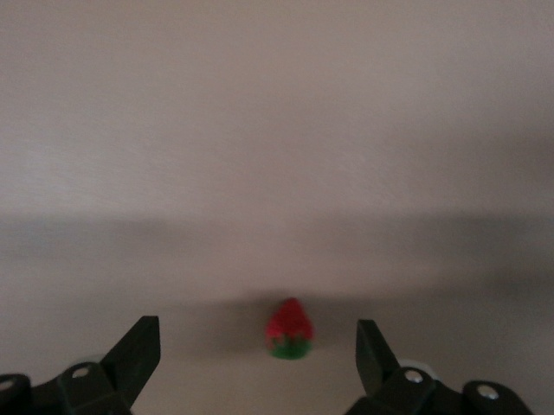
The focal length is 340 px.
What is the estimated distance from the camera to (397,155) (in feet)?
0.777

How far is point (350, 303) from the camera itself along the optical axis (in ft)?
0.781

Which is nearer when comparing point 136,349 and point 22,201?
point 136,349

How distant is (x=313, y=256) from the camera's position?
236 millimetres

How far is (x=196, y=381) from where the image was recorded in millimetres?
234

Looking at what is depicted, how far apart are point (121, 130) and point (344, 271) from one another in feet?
0.596

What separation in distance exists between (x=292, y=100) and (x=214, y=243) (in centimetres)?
11.2

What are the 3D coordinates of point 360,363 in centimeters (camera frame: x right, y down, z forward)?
(3.5, 6.5, 14.3)

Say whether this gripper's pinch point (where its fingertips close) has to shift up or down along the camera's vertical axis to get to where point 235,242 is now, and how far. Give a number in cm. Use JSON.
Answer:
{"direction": "up", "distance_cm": 4.1}

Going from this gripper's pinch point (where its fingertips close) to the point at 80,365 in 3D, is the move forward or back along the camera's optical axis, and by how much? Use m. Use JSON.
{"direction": "back", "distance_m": 0.058}

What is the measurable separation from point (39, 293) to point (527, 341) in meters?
0.350

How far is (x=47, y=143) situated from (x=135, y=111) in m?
0.063

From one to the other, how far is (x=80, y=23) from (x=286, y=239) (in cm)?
20.2

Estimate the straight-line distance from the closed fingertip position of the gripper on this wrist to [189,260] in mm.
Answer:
89

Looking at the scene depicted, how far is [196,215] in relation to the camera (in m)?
0.230

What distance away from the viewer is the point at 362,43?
233 millimetres

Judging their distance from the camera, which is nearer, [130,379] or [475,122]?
[130,379]

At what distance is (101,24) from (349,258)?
0.765 feet

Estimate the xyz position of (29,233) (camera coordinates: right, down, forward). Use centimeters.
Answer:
(-16.9, 1.5, 22.5)

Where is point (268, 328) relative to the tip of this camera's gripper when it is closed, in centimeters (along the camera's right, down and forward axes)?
(0.3, 1.8, 6.4)

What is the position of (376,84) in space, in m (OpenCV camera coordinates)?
(0.068, -0.089, 0.234)

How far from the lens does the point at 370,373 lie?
0.127m

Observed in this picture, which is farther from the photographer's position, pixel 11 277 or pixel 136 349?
pixel 11 277

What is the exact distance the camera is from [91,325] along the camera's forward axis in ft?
0.751

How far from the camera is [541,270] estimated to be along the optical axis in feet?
0.803
